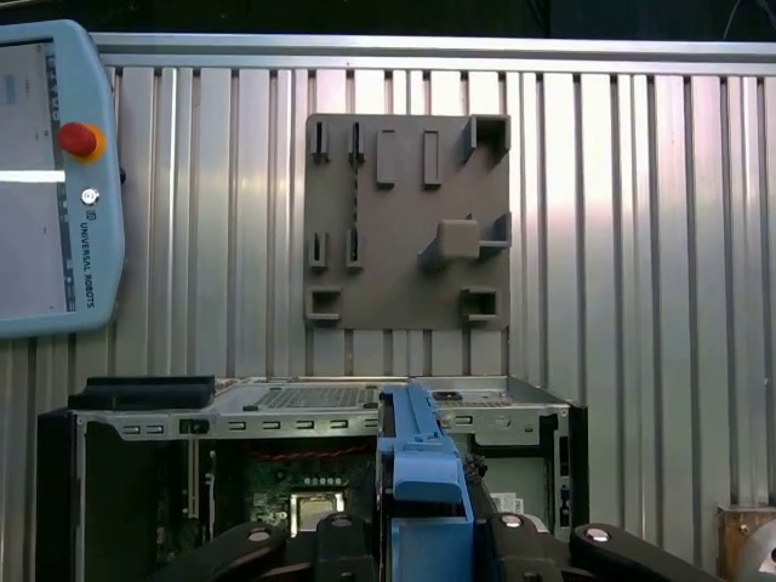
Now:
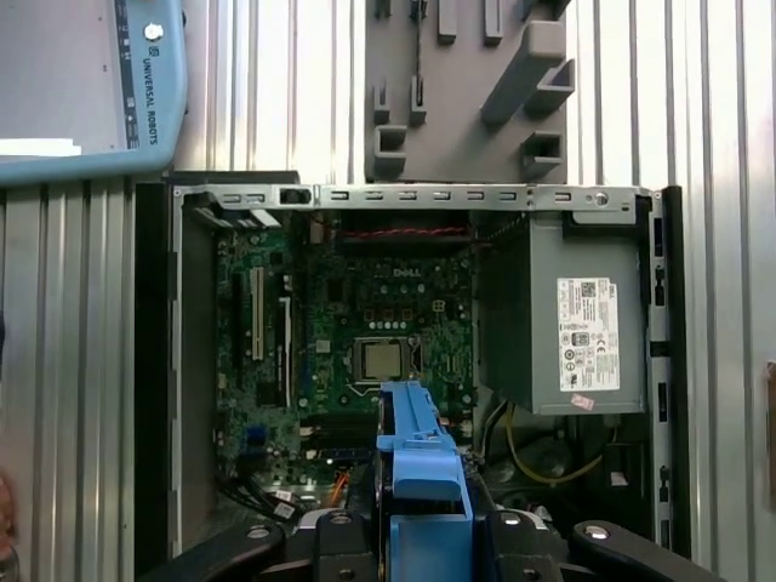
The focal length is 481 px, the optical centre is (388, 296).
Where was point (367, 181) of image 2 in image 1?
[306, 329]
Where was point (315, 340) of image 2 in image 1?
[252, 495]
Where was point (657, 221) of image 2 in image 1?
[563, 439]
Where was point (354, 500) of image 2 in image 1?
on the gripper
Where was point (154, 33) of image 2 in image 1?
[91, 197]
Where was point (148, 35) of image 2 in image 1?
[85, 200]
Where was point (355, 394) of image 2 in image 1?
hidden
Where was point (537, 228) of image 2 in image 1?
hidden
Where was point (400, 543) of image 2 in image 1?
on the gripper
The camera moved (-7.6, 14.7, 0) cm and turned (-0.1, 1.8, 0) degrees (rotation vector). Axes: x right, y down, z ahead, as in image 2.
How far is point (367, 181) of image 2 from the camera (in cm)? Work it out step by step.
Same point in image 1: (306, 329)
Lens distortion: small
With the camera's turn undone = (306, 329) rotated by (0.1, -1.8, 0) degrees = (290, 328)
Disparity in y = 328 - 181 = 147 px
Pixels from centre = 328 - 296 = 32 px
Depth = (focal length · move down - pixels from centre · move ahead) / disparity = (481 · 14.7 - 32 · 0) / 147 = (7070.7 - 0) / 147 = 7070.7 / 147 = 48.1 cm
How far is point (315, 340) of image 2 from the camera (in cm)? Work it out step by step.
Same point in image 1: (252, 495)
Lens distortion: small
With the camera's turn undone = (252, 495) rotated by (0.1, -1.8, 0) degrees = (236, 496)
Disparity in y = 496 - 340 = 156 px
Pixels from centre = 496 - 296 = 200 px
Depth = (focal length · move down - pixels from centre · move ahead) / disparity = (481 · 14.7 - 200 · 0) / 156 = (7070.7 - 0) / 156 = 7070.7 / 156 = 45.3 cm
